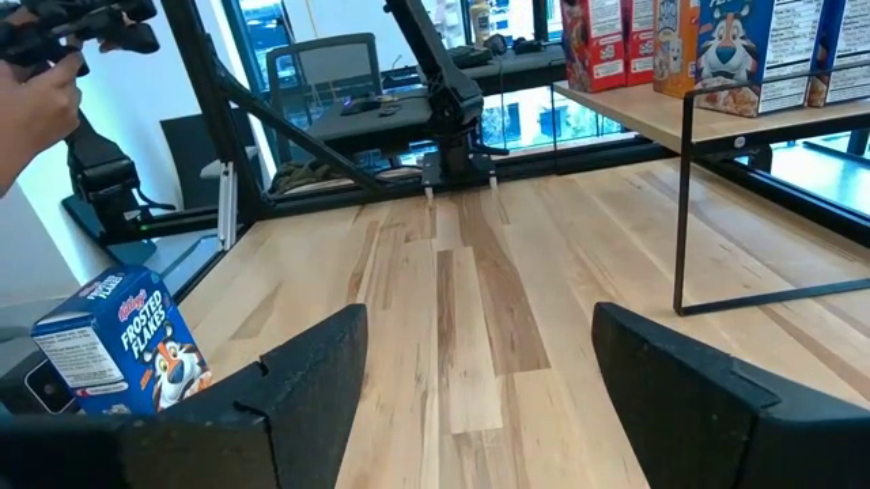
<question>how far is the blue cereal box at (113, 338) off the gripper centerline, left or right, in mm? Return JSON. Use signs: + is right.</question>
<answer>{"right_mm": -221}</answer>
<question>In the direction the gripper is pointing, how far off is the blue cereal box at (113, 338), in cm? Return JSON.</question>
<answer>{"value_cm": 14.3}</answer>
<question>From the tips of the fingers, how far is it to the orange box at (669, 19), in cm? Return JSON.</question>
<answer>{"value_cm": 44.9}</answer>
